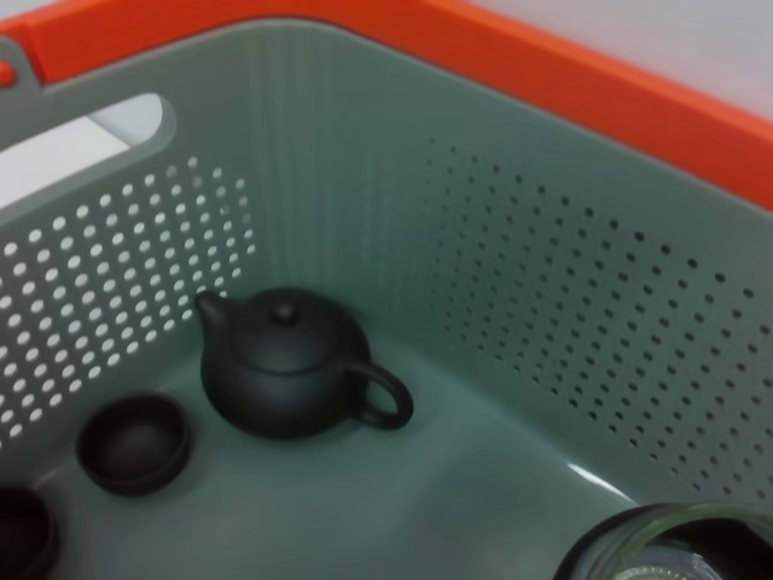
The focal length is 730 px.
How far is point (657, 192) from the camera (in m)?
0.256
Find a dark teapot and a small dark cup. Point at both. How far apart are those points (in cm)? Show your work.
Dark teapot: pixel (288, 369), depth ≈ 33.6 cm
Small dark cup: pixel (133, 452), depth ≈ 34.5 cm
Gap in the image plane ≈ 8.3 cm
Depth gap = 34.5 - 33.6 = 0.9 cm
Total distance = sqrt(gap in the image plane^2 + depth gap^2) = sqrt(8.3^2 + 0.9^2) = 8.3 cm
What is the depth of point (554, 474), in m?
0.357
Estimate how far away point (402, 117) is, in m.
0.307
